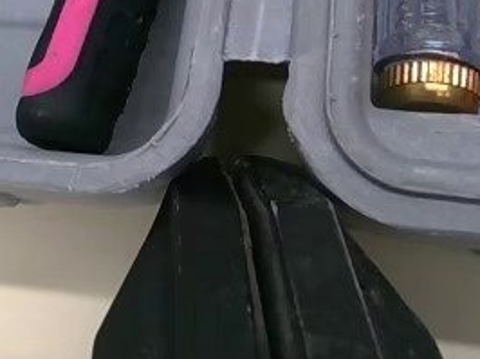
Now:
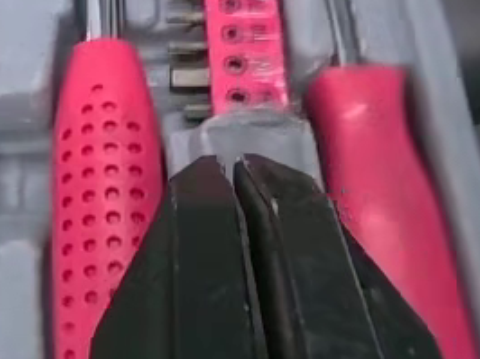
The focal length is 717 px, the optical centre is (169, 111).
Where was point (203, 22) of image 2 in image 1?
out of view
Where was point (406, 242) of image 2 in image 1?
out of view
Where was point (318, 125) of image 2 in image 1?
out of view
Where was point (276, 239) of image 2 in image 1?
on the gripper
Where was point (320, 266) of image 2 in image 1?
on the gripper
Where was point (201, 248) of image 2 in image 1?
on the gripper
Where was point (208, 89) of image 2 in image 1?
out of view
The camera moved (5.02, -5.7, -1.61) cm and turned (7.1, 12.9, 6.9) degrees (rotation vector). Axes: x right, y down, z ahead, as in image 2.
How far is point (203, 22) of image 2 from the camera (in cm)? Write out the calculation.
Same point in image 1: out of view, so can't triangulate
Depth by eye ≈ 15.4 cm
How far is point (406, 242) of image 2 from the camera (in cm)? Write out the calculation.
Same point in image 1: out of view, so can't triangulate
Depth by eye ≈ 13.0 cm
